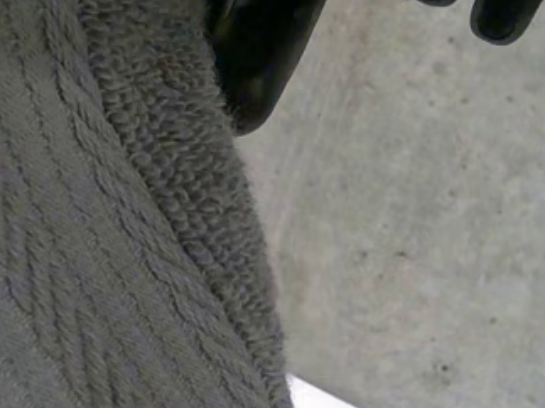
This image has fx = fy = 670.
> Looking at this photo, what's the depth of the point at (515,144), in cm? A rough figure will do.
63 cm
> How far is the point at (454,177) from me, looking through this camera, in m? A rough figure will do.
0.65 m
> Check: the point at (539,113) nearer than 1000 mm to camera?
Yes
